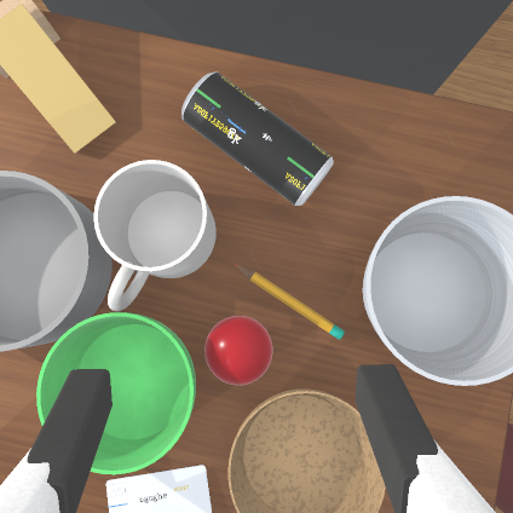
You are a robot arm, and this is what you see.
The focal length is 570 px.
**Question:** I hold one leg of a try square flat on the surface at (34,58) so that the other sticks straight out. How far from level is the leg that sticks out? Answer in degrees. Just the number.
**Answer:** 65

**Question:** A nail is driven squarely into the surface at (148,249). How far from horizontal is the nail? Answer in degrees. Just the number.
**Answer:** 90

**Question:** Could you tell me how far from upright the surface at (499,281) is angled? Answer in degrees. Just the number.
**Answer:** 10

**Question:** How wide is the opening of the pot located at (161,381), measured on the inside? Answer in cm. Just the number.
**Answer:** 11.3

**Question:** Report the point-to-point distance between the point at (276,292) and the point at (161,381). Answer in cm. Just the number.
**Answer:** 12.6

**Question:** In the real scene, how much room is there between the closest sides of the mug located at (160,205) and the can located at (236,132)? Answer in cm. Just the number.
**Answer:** 4.4

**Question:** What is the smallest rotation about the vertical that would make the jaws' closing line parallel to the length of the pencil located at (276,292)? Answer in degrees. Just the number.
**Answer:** 34

